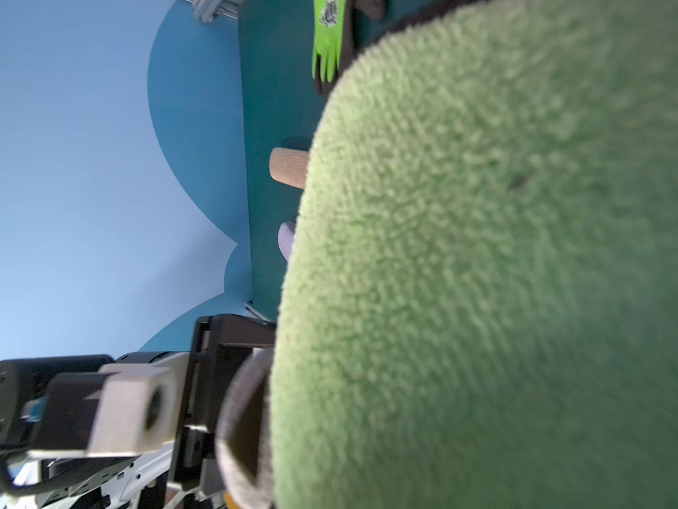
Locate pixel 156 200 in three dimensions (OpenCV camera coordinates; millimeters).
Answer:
(-452, -124, 691)

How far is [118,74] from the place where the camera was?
0.604 metres

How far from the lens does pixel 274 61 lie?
60.4cm

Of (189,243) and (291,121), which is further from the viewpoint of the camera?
(189,243)

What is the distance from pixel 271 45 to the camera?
23.80 inches

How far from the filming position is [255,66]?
678mm

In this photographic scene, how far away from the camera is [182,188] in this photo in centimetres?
72.2

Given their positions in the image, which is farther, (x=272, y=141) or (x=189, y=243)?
(x=189, y=243)

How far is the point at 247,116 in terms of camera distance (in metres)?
0.746

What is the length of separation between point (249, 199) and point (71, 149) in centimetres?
38.1

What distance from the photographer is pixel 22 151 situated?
52.9 centimetres

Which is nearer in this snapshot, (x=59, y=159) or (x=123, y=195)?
(x=59, y=159)

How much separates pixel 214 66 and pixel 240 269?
51.4cm

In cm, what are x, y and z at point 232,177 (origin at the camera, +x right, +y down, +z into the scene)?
(-30.1, -20.1, 78.9)

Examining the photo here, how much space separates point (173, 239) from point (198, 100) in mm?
339

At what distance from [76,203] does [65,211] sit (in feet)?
0.075

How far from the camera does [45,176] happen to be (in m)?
0.557
